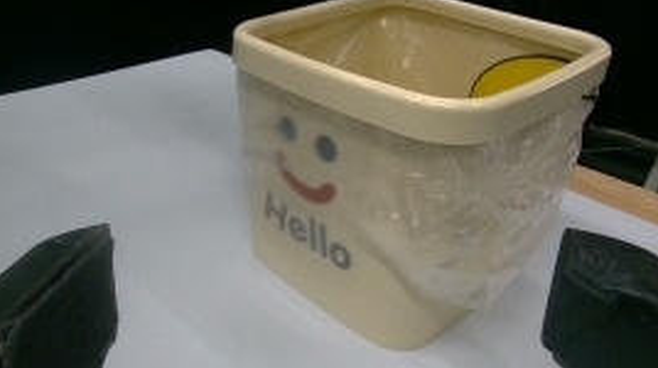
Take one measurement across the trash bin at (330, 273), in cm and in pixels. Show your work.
Actual span ≈ 17.4 cm
Opposite edges: (243, 129), (557, 208)
Apparent span = √((557 − 243)² + (208 − 129)²) = 324 px
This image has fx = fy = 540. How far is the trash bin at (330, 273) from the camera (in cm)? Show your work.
Distance = focal length × actual span / apparent span = 540 × 17.4 / 324 = 29.0 cm
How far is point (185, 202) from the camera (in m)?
0.418
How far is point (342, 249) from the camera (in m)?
0.283
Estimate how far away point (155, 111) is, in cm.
56.2
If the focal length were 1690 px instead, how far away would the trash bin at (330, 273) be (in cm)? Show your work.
Distance = focal length × actual span / apparent span = 1690 × 17.4 / 324 = 90.8 cm
